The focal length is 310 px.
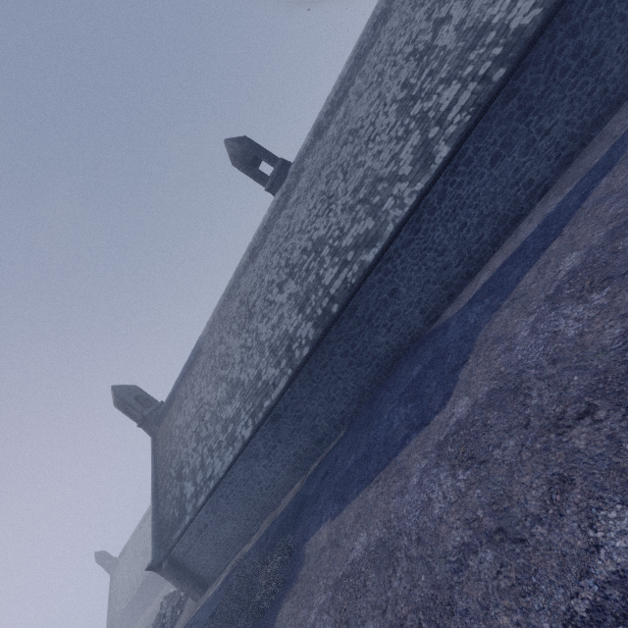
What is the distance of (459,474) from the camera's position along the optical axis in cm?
485

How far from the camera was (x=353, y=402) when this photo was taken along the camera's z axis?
11969mm

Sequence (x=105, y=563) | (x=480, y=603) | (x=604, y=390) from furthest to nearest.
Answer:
(x=105, y=563) → (x=604, y=390) → (x=480, y=603)

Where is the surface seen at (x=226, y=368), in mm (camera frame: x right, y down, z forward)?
(-4602, 2854, 16453)

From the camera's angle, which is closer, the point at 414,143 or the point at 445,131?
the point at 445,131

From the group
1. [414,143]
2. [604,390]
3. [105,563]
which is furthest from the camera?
[105,563]

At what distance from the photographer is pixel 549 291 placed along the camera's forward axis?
576 cm

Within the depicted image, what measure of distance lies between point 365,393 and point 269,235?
9.87m

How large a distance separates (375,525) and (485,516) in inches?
110

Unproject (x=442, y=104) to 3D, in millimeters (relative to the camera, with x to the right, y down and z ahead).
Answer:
(3903, -6385, 9570)

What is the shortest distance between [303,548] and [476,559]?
6333 millimetres

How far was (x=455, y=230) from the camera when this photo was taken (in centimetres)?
959

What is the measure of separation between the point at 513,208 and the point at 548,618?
9332 millimetres

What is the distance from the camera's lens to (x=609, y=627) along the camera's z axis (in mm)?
2357

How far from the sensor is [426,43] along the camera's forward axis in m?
10.8

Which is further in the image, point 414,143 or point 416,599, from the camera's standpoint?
point 414,143

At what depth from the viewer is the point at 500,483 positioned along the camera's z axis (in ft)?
13.3

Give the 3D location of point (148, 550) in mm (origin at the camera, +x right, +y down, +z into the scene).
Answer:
(-24600, 35258, 46719)

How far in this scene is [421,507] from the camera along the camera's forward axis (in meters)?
5.17

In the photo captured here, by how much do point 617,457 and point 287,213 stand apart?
15.0 meters

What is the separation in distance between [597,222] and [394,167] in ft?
20.6

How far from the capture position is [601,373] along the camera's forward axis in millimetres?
3758

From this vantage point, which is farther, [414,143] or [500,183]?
[414,143]
